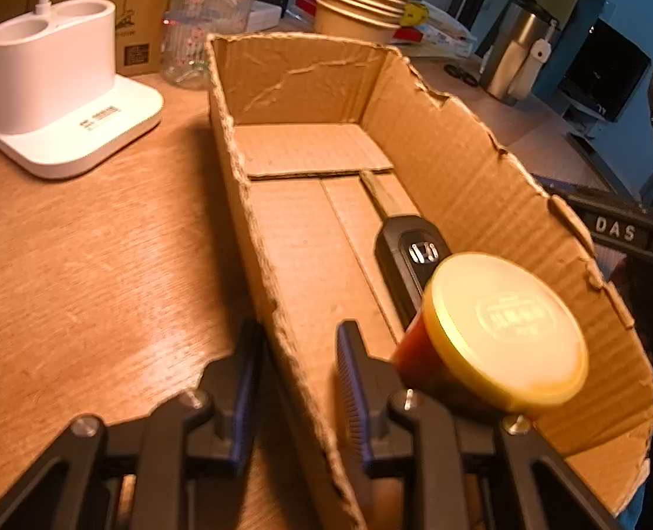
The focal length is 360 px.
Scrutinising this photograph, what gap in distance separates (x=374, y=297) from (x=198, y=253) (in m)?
0.08

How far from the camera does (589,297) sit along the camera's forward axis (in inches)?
4.74

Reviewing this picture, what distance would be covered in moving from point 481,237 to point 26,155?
244 millimetres

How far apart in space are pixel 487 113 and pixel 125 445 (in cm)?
47.8

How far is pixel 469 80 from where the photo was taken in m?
0.46

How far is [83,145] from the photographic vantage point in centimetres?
15.2

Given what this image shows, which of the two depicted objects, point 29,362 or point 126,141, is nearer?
point 29,362

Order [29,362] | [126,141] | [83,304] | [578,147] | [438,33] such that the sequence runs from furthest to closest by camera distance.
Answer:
[438,33] → [578,147] → [126,141] → [83,304] → [29,362]

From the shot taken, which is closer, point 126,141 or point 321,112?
point 126,141

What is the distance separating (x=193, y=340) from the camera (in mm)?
128

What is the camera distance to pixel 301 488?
10.9cm

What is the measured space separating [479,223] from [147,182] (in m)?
0.17

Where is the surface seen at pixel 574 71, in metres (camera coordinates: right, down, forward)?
(1.326, -0.964, 1.336)

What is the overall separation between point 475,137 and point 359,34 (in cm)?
13.8

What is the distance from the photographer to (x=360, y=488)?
112 millimetres

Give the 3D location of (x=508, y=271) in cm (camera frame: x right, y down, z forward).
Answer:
(6.0, 0.3, 10.8)

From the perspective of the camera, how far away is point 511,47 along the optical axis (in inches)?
15.37

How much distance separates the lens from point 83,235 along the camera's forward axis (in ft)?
0.45

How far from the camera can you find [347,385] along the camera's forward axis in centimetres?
9.9

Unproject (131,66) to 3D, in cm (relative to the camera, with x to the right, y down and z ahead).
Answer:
(-15.2, -15.7, 22.3)

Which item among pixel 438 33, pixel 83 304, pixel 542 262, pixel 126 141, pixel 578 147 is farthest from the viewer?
pixel 438 33

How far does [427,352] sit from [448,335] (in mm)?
10

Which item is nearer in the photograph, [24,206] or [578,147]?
[24,206]
